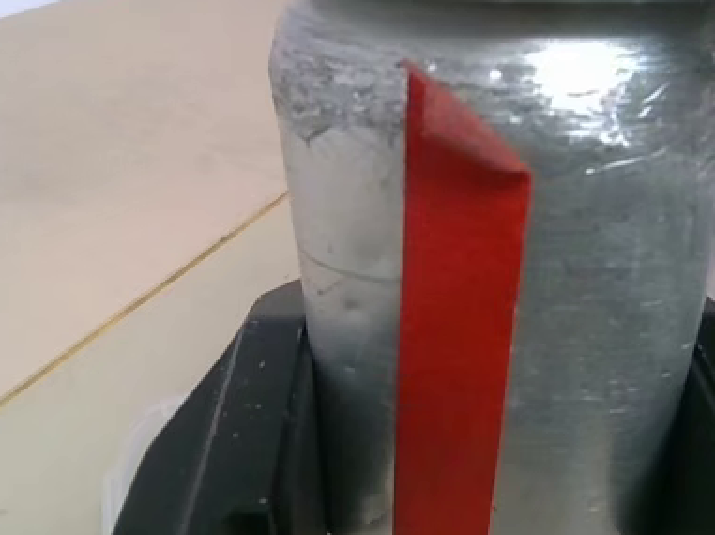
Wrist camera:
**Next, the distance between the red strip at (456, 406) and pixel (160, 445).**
Estimated: 2.6 centimeters.

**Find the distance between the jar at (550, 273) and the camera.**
About 5.8 centimeters.

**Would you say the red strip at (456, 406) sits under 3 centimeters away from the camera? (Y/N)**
N

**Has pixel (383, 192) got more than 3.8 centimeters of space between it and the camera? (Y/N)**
Y

